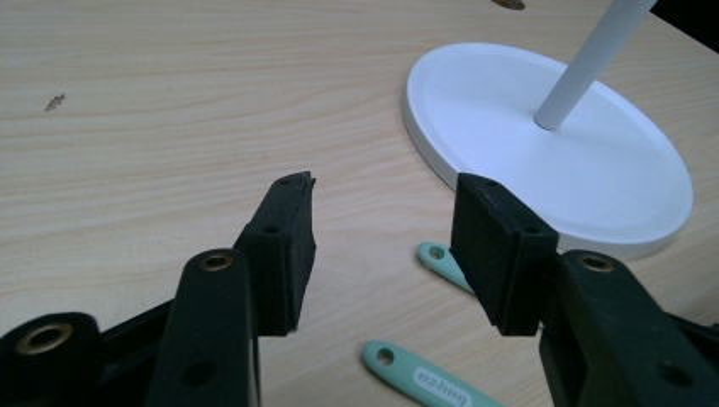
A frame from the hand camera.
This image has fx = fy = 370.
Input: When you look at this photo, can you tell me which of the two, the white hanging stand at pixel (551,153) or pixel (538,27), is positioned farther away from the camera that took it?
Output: pixel (538,27)
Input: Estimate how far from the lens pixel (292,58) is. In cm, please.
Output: approximately 27 centimeters
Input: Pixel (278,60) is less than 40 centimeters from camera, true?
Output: yes
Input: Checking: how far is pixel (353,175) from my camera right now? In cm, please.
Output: approximately 21 centimeters
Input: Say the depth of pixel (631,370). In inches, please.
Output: approximately 2 inches
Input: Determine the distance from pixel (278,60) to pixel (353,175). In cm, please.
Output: approximately 12 centimeters
